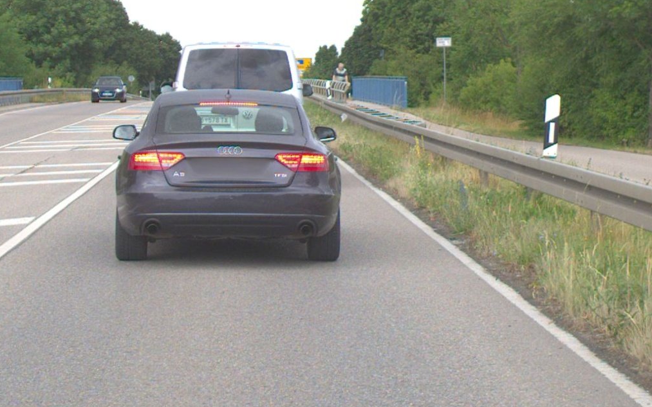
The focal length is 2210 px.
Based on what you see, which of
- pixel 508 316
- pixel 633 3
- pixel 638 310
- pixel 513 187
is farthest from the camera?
pixel 633 3

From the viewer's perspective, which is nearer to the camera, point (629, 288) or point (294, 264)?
point (629, 288)

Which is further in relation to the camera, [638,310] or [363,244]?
[363,244]

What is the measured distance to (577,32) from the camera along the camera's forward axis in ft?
172

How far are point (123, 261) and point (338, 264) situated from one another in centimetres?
176

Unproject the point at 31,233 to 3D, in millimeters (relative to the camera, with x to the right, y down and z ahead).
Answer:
(-2753, 284, 20545)

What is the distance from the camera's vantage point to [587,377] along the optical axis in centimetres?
1124

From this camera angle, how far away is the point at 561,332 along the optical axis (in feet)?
43.3

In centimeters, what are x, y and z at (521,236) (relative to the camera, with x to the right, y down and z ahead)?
(163, 28, 1841)

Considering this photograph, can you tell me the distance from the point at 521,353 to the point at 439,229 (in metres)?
9.57

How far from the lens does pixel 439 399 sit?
10.5 m

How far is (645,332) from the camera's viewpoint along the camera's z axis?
468 inches

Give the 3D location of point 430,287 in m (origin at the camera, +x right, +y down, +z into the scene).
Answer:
(0.74, 0.60, 15.85)

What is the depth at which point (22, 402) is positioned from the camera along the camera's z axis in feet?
33.5

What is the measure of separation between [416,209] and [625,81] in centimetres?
2684

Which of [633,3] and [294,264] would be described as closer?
[294,264]

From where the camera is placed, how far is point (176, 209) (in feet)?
55.7

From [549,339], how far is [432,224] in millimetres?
9518

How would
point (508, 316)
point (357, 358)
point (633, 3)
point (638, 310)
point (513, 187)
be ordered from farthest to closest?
1. point (633, 3)
2. point (513, 187)
3. point (508, 316)
4. point (638, 310)
5. point (357, 358)

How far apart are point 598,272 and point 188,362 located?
142 inches

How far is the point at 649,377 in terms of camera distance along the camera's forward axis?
36.6 ft

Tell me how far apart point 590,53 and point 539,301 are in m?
37.7

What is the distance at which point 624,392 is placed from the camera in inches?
420
